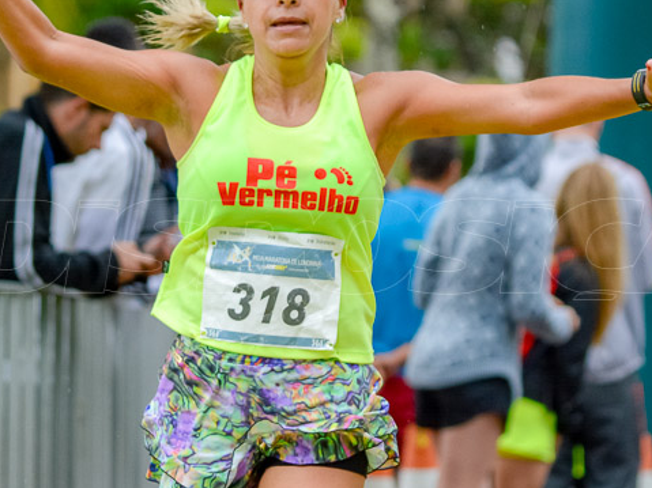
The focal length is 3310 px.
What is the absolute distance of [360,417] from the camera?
7.40 metres

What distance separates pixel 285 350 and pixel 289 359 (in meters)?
0.02

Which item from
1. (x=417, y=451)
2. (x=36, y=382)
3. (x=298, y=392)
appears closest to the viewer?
(x=298, y=392)

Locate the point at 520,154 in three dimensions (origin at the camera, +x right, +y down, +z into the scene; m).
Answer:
(0.77, -0.36, 13.12)

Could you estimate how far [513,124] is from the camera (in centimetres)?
782

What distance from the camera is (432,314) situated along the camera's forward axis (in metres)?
13.0

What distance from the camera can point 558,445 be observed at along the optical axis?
44.5 feet

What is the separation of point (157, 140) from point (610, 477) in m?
2.39

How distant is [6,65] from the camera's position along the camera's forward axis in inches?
626

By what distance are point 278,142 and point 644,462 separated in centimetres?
852

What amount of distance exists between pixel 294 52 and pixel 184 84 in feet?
1.10

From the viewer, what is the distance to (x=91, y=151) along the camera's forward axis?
38.2 ft

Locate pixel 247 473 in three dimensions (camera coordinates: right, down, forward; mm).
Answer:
(-177, 517, 7451)

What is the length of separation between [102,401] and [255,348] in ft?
12.2

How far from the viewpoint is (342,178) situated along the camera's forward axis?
749 cm

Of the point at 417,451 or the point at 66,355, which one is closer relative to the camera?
the point at 66,355

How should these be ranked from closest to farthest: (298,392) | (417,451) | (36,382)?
1. (298,392)
2. (36,382)
3. (417,451)

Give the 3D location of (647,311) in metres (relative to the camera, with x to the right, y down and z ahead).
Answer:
(1.68, 0.36, 17.31)

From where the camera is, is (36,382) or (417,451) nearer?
(36,382)

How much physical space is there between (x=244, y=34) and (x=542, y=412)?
5.03 m

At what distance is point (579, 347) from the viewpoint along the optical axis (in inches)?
519

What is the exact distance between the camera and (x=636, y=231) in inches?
536

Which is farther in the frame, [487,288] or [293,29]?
[487,288]
